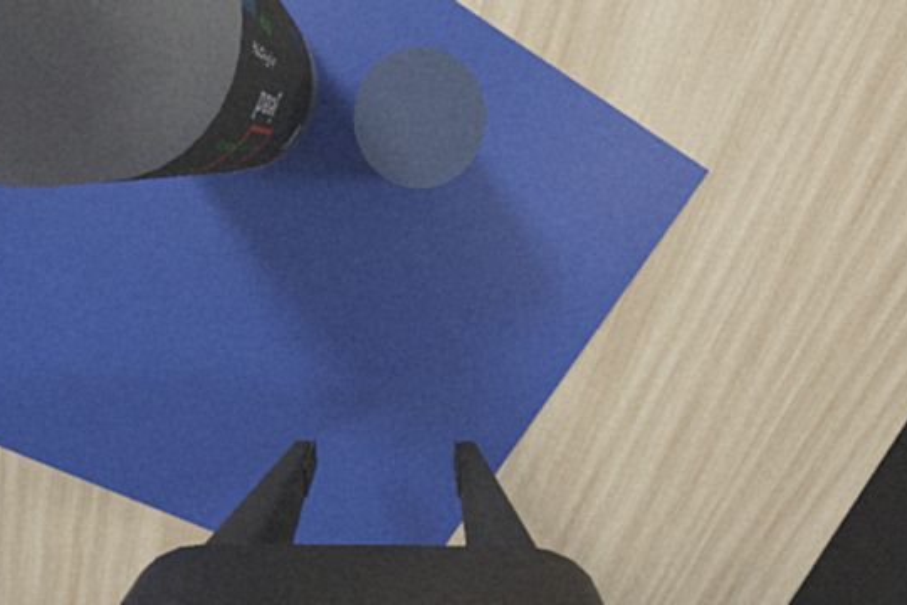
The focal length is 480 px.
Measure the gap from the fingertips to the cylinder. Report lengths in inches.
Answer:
4.3
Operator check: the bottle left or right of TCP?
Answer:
left
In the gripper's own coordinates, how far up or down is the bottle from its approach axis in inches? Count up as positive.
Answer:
4.2
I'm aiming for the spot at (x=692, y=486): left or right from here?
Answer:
right
